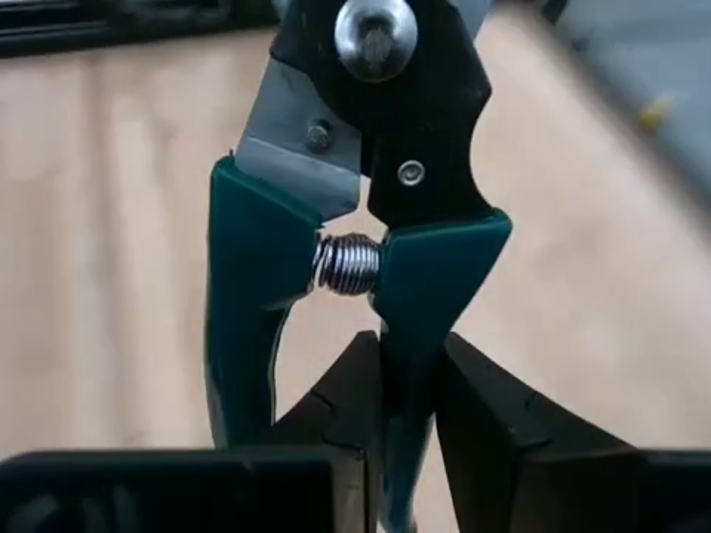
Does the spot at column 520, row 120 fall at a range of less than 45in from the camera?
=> Yes.
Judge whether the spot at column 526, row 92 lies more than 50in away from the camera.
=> No.
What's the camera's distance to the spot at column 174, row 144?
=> 18.2in.
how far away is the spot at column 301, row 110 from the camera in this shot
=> 3.1in.
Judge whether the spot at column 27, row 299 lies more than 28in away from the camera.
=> No.
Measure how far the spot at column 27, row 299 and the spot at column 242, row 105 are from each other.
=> 10.7in.
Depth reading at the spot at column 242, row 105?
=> 19.6in.
